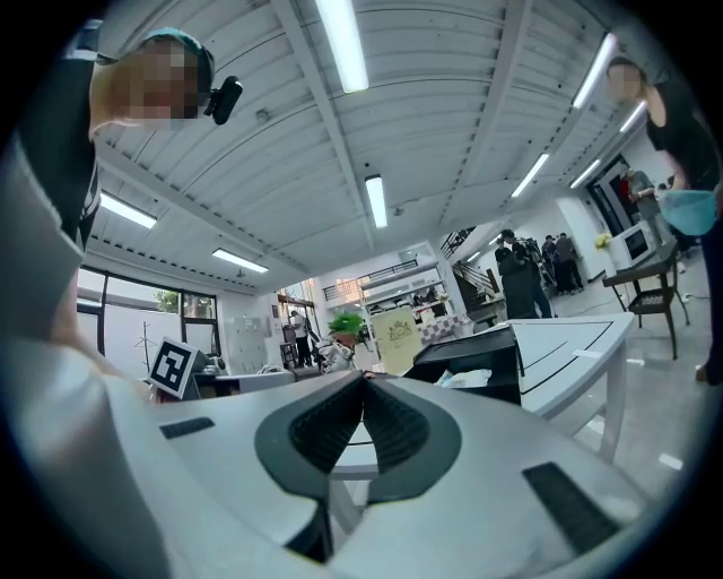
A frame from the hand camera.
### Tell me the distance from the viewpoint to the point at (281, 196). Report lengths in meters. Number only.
2.106

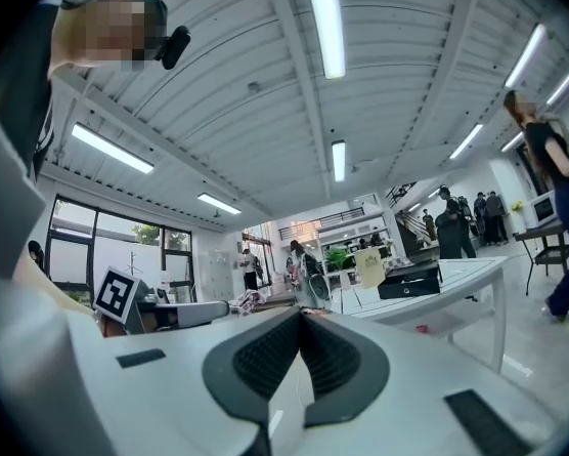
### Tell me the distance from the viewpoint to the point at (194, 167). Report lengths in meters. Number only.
2.295

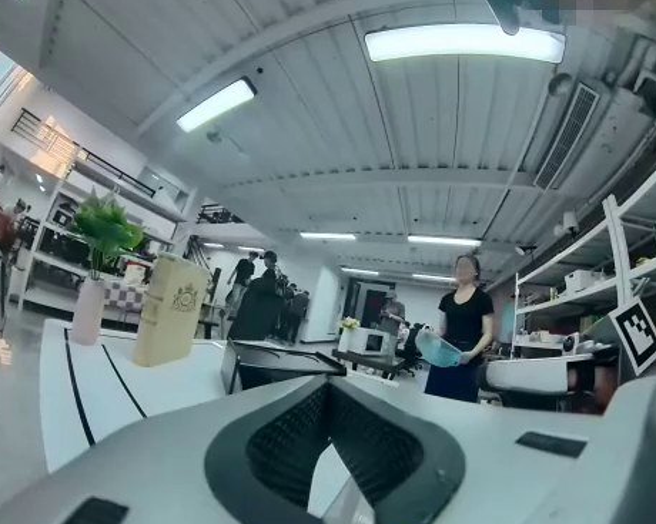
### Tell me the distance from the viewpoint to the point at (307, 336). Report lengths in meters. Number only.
4.764

